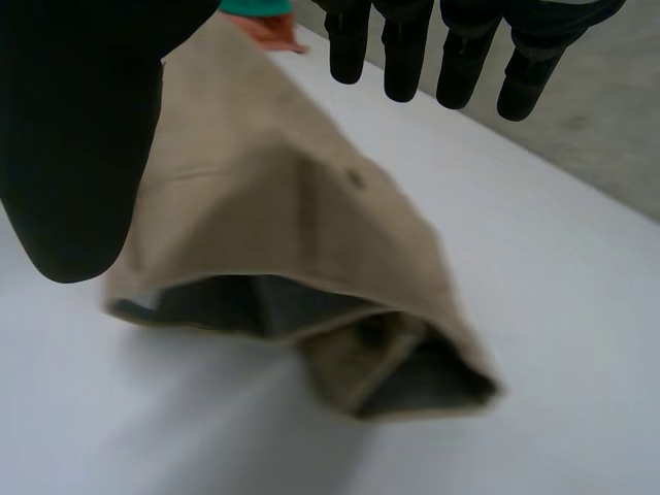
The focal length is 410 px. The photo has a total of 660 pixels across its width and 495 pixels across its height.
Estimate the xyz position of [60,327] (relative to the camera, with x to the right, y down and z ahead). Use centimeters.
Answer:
(-14.1, 4.4, 21.4)

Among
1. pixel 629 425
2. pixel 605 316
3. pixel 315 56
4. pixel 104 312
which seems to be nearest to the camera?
pixel 104 312

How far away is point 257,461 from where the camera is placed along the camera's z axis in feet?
0.633

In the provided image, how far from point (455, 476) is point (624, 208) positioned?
58.5 cm

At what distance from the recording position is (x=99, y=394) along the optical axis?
195 millimetres

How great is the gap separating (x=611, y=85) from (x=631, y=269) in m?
0.300

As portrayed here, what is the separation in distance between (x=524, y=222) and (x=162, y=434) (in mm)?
422

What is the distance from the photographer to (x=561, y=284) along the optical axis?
0.385 meters

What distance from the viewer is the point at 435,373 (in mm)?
259

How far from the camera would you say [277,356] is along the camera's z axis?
239 millimetres

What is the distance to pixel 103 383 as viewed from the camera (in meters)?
0.200

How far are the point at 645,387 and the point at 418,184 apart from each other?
268mm

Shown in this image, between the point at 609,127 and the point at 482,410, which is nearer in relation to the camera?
the point at 482,410

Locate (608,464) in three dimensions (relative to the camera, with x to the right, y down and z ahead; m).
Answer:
(0.174, 0.136, 0.248)

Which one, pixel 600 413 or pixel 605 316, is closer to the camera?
pixel 600 413

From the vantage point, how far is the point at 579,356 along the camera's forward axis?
315 millimetres

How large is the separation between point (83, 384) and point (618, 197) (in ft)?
2.423

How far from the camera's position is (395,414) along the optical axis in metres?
0.232

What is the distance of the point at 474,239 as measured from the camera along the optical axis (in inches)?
15.63

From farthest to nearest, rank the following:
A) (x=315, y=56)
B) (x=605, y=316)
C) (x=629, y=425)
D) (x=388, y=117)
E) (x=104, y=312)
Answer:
1. (x=315, y=56)
2. (x=388, y=117)
3. (x=605, y=316)
4. (x=629, y=425)
5. (x=104, y=312)

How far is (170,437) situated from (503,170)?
1.750 feet

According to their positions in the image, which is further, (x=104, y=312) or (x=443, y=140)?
(x=443, y=140)

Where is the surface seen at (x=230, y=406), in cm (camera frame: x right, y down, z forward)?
(-4.9, 8.4, 20.8)
